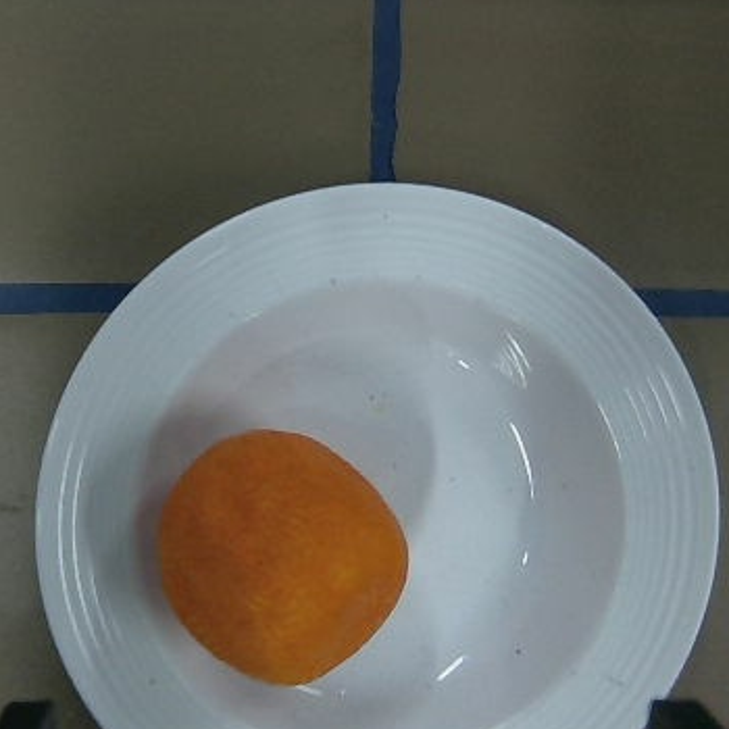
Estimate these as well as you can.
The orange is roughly 8 centimetres across.
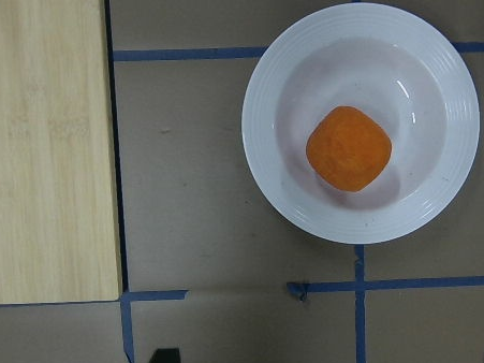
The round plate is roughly 22 centimetres across.
